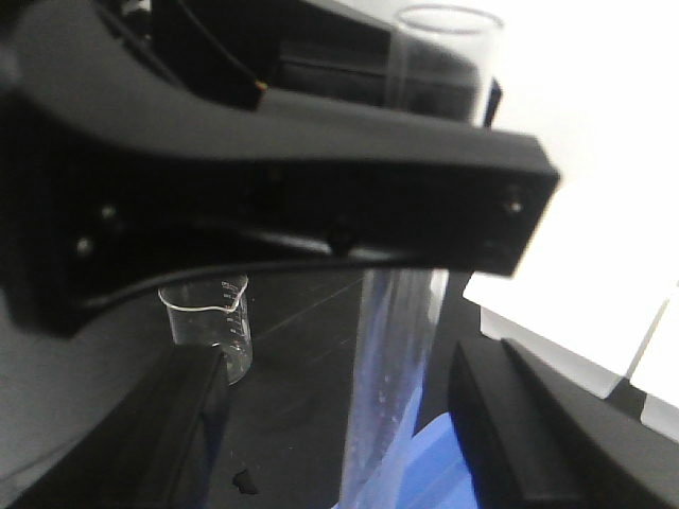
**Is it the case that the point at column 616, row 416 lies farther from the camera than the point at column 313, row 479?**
no

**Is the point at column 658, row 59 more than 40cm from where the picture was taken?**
yes

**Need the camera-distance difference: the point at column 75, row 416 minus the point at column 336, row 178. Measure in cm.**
about 41.8cm

